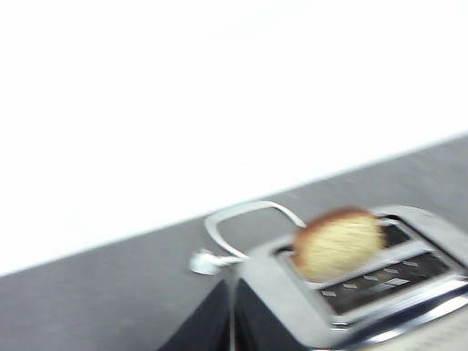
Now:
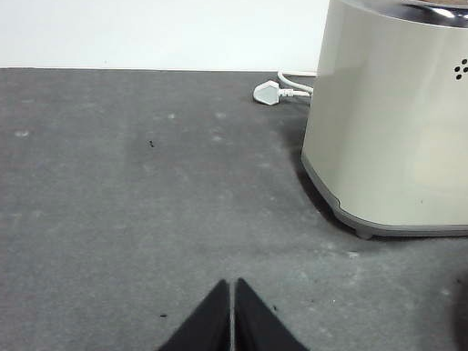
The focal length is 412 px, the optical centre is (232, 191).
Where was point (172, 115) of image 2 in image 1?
[124, 321]
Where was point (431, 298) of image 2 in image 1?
out of view
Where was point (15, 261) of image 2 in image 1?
out of view
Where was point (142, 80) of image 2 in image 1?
[87, 269]
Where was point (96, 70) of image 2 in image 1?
[41, 266]
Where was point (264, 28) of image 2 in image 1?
[186, 187]
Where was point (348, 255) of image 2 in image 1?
out of view
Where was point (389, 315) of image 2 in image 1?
out of view
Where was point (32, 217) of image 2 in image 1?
out of view
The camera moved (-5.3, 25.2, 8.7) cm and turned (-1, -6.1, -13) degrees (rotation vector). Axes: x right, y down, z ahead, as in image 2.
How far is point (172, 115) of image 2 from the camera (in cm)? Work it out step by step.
Match in image 1: (124, 321)
Lens distortion: small
Without the rotation = (124, 321) rotated by (1, 6.1, 13) degrees = (145, 288)
Shift in y = 288 - 115 = 173 px
Pixels from centre = 288 - 191 = 97 px
Depth = (focal length * move down - pixels from centre * move ahead) / shift = (412 * 25.2 - 97 * 8.7) / 173 = (10382.4 - 843.9) / 173 = 9538.5 / 173 = 55.1 cm
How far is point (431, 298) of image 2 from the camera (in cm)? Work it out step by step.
Match in image 1: out of view, so can't triangulate
Estimated depth ~ 29.9 cm
